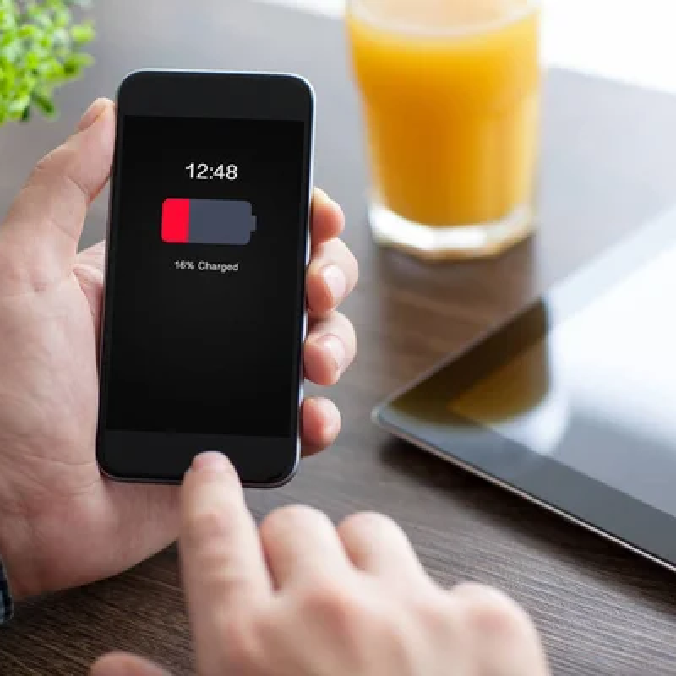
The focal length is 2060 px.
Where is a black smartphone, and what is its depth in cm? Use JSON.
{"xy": [205, 274], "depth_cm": 71.1}
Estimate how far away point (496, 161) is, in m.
0.833
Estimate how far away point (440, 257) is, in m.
0.848
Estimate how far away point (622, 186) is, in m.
0.869
